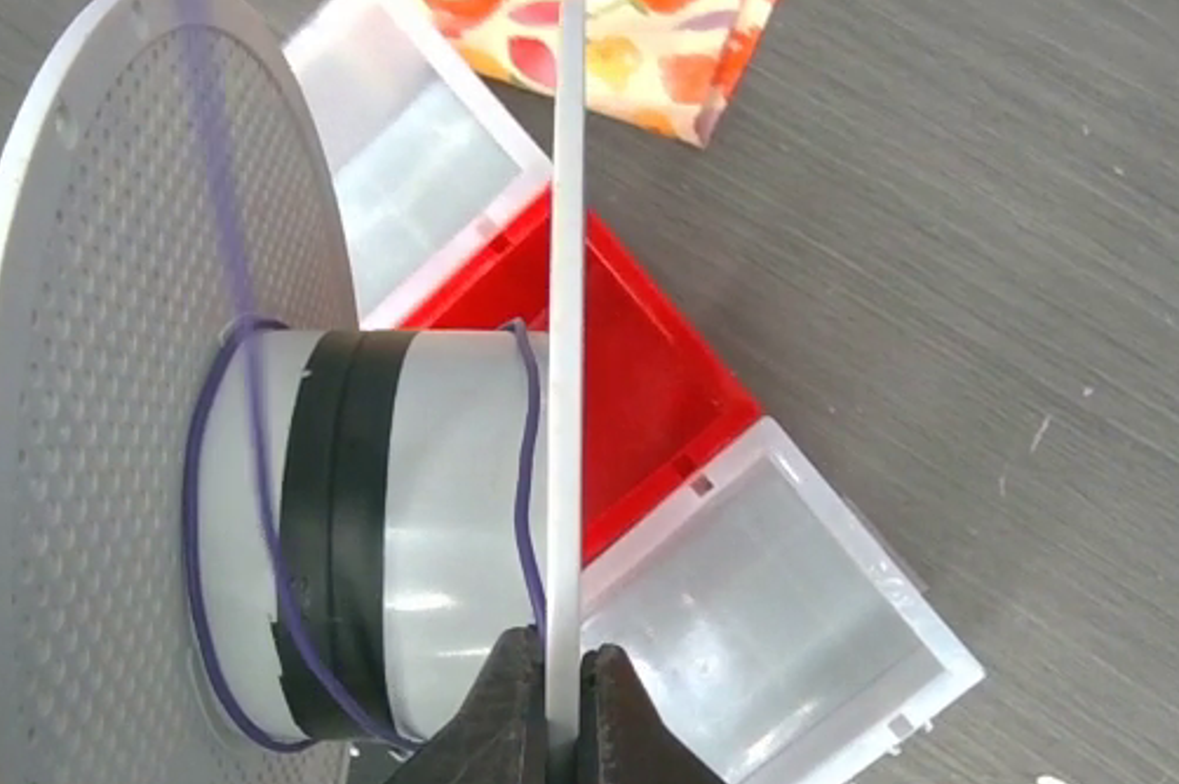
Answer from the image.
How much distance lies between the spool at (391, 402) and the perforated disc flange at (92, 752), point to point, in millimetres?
70 mm
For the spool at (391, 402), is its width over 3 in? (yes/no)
No
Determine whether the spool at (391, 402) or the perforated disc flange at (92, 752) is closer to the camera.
The perforated disc flange
